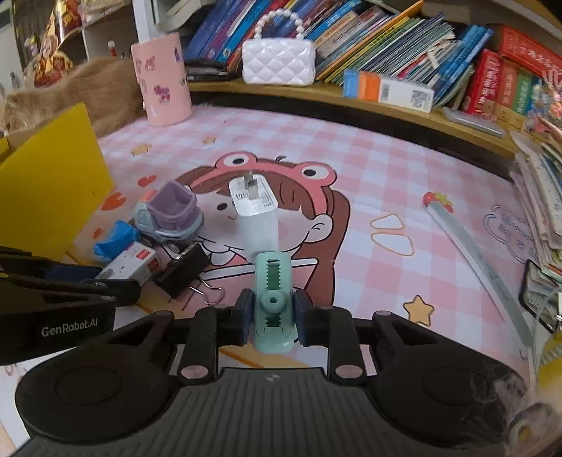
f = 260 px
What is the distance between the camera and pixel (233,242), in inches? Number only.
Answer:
8.5
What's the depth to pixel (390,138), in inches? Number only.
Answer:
13.6
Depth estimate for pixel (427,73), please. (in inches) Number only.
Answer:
12.5
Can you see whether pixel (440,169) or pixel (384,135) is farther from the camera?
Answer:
pixel (384,135)
